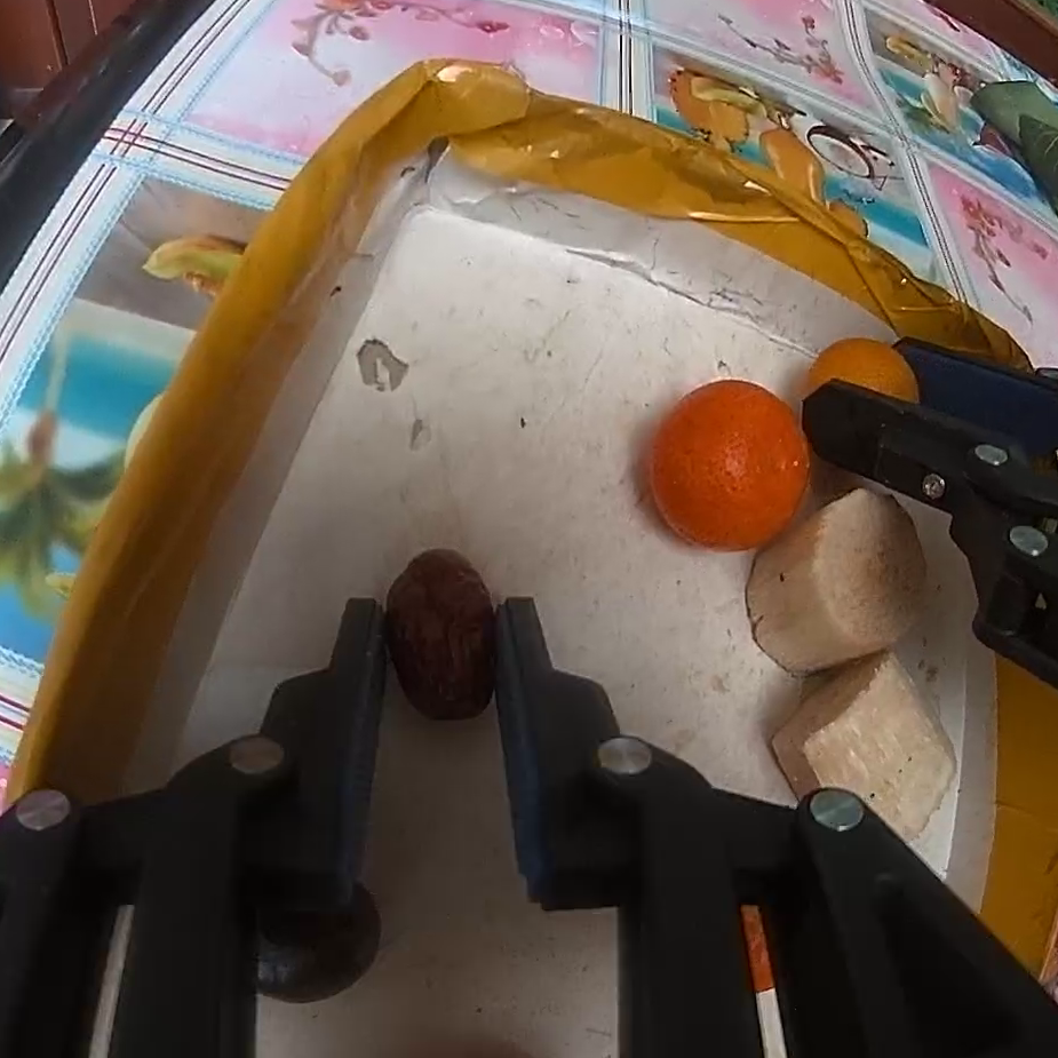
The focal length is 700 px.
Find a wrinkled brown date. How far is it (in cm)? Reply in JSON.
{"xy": [442, 665], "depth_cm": 11.4}
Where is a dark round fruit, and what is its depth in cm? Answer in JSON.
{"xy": [321, 956], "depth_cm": 8.5}
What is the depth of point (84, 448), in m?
0.14
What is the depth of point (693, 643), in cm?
13.6
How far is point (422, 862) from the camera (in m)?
0.11
